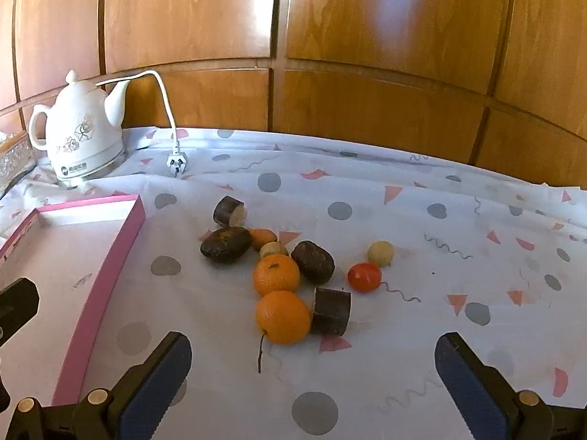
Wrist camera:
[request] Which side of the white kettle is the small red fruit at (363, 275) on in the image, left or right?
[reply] Right
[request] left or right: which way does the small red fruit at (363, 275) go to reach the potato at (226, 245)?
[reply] Left
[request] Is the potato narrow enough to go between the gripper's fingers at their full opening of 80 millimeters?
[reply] Yes
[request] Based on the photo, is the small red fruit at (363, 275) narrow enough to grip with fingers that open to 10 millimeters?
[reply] No
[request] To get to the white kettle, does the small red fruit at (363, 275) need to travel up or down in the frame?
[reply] Up
